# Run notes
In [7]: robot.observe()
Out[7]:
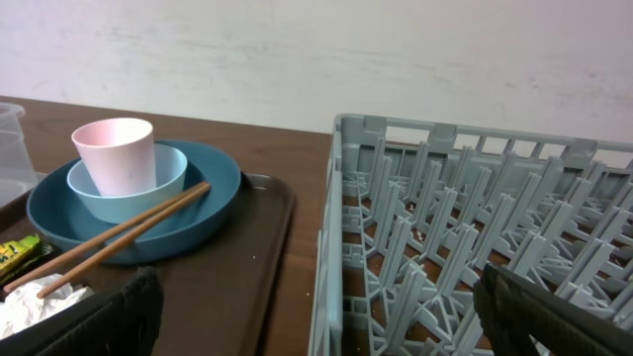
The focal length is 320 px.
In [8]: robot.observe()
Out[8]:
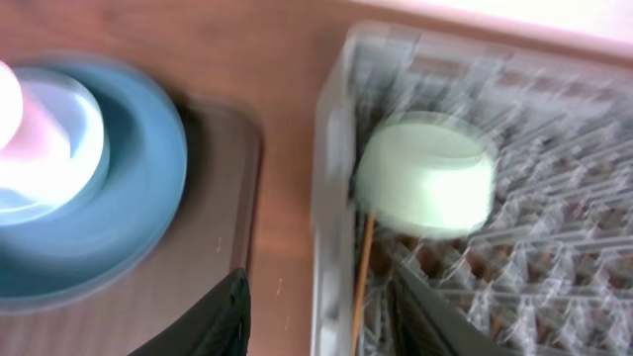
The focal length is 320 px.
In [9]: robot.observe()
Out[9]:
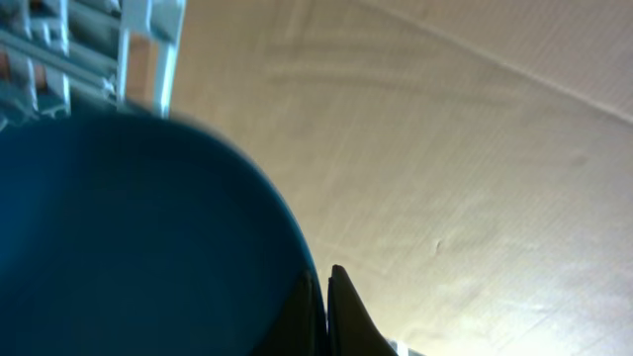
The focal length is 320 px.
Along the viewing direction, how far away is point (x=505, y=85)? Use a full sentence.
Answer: The z-distance from the camera to point (x=505, y=85) is 291 millimetres.
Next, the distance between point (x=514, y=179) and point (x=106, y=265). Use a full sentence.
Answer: Point (x=514, y=179) and point (x=106, y=265) are 362 millimetres apart.
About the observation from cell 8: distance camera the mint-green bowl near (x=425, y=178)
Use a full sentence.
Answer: The range from the camera to the mint-green bowl near (x=425, y=178) is 233 millimetres.
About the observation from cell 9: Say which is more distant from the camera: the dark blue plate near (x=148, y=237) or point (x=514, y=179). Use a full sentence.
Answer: Of the dark blue plate near (x=148, y=237) and point (x=514, y=179), the more distant from the viewpoint is point (x=514, y=179).
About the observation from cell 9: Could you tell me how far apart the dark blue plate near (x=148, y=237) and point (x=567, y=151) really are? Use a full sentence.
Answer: The distance from the dark blue plate near (x=148, y=237) to point (x=567, y=151) is 364 millimetres.
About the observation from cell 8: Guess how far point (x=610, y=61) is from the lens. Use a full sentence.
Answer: Relative to the camera, point (x=610, y=61) sits at a depth of 481 millimetres.
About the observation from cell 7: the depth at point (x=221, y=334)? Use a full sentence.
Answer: The distance from the camera to point (x=221, y=334) is 254 millimetres.
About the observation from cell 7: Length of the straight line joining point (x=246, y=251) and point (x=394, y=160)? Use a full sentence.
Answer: In the real scene, point (x=246, y=251) and point (x=394, y=160) are separated by 238 millimetres, point to point.
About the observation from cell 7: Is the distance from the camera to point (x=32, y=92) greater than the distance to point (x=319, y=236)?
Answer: yes
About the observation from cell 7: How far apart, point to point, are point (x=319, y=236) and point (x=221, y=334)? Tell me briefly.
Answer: Straight-line distance, point (x=319, y=236) to point (x=221, y=334): 145 millimetres.
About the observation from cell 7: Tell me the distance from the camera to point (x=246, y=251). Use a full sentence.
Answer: Point (x=246, y=251) has a depth from the camera of 334 millimetres.
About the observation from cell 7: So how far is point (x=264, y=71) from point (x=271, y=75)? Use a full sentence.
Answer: Point (x=264, y=71) and point (x=271, y=75) are 15 millimetres apart.
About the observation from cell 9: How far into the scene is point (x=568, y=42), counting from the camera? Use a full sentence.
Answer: Measured from the camera, point (x=568, y=42) is 264 millimetres away.
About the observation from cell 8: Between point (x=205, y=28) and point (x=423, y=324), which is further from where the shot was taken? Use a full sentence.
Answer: From the camera's viewpoint, the farther of point (x=423, y=324) and point (x=205, y=28) is point (x=205, y=28).
